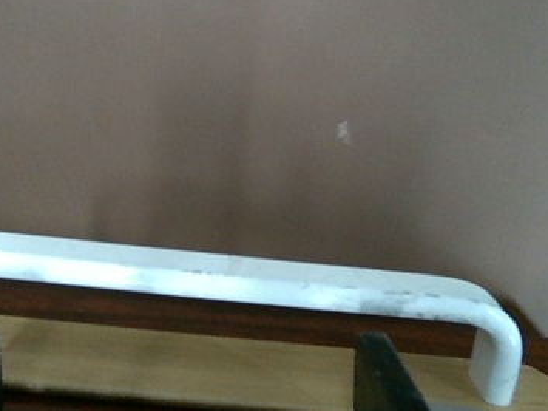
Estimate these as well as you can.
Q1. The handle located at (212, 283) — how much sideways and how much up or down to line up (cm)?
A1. right by 0.9, up by 2.2

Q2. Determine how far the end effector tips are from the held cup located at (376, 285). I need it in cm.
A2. can't see any held cup

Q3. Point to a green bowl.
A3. green bowl not found

